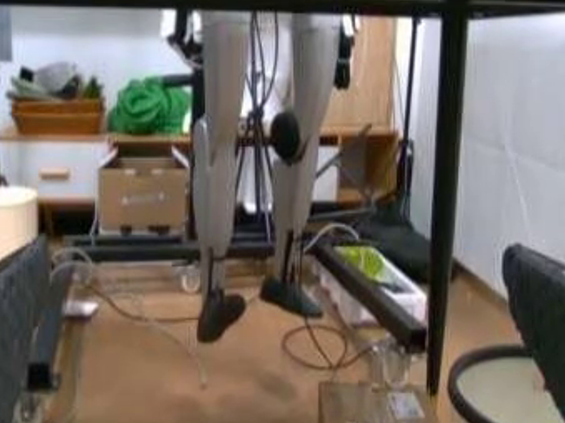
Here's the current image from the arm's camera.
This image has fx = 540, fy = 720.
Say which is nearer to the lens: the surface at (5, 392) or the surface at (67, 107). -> the surface at (5, 392)
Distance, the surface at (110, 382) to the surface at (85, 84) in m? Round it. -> 1.4 meters
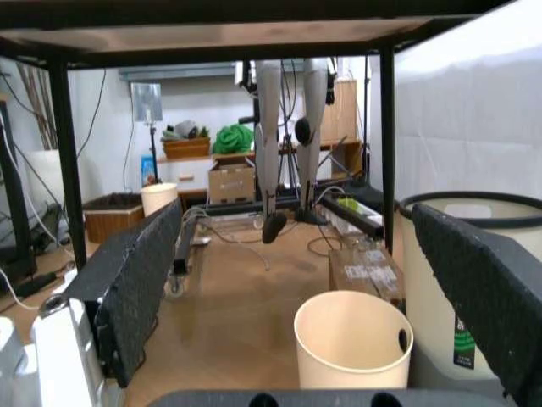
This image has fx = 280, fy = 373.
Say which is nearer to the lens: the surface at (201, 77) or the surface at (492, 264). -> the surface at (492, 264)
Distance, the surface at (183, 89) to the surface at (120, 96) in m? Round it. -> 0.5 meters
